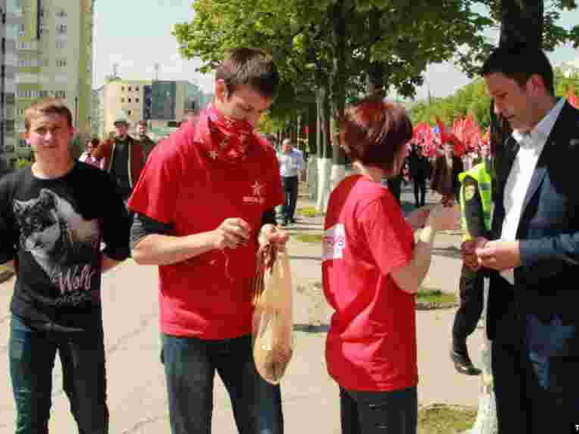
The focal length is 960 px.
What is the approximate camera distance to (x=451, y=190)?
4023mm

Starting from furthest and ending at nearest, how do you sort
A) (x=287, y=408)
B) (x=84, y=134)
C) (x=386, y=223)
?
1. (x=84, y=134)
2. (x=287, y=408)
3. (x=386, y=223)

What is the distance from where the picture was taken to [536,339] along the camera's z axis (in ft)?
10.8

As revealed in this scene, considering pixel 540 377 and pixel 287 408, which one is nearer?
pixel 540 377

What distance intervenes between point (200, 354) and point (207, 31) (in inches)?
1422

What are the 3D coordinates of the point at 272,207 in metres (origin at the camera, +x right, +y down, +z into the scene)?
(-0.06, -0.03, 3.66)

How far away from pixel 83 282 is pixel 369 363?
153cm

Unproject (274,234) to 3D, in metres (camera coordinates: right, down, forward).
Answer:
(-0.05, 0.06, 3.35)

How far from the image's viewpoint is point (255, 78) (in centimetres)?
333

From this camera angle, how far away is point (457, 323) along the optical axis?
6.99 metres

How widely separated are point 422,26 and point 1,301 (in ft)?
19.0

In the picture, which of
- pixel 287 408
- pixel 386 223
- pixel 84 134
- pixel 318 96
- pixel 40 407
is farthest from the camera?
pixel 318 96

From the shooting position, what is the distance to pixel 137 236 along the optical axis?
11.4 ft

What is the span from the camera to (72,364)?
13.7 feet

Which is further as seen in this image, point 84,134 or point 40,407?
point 84,134

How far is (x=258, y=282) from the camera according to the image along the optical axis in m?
3.41

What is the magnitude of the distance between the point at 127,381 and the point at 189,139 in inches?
154

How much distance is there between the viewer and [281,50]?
27.9 m

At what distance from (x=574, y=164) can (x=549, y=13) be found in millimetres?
14597

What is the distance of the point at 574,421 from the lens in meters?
3.31

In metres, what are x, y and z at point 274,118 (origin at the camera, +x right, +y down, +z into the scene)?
(-0.76, -4.95, 48.47)

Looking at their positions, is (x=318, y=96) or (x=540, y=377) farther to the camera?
(x=318, y=96)

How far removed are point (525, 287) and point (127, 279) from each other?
944 cm
